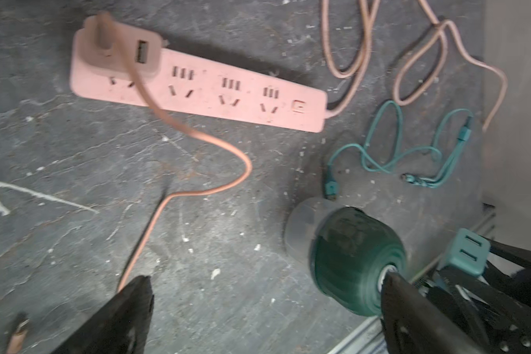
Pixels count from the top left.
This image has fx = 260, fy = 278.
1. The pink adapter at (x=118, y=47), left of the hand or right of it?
Left.
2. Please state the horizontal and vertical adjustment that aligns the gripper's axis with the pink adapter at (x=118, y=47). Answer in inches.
3.3 in to the left; 2.6 in up.
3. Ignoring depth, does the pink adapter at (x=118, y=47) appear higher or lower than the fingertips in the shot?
Higher.
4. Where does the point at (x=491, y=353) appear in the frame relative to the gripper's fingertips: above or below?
Below.
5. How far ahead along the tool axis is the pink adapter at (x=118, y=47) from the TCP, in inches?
Around 3.7 in.
